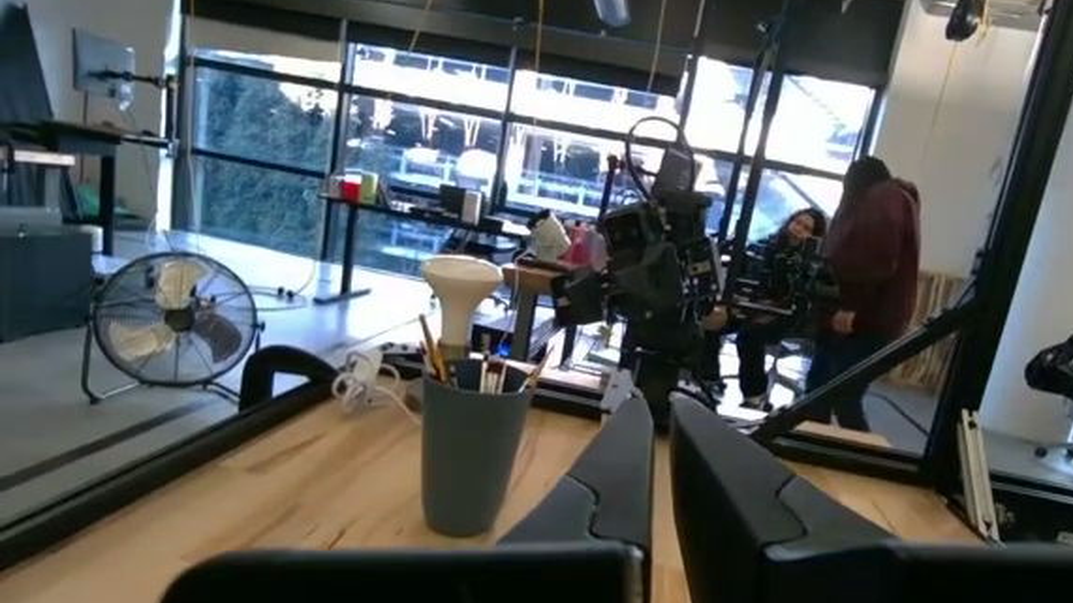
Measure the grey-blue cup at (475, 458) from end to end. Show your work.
Actual span ≈ 13.6 cm
Endpoints: (474, 535), (478, 362)
Span in pixels = √((478 − 474)² + (535 − 362)²) = 173 px
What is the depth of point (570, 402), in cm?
78.2
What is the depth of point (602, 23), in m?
4.262
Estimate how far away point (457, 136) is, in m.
4.427
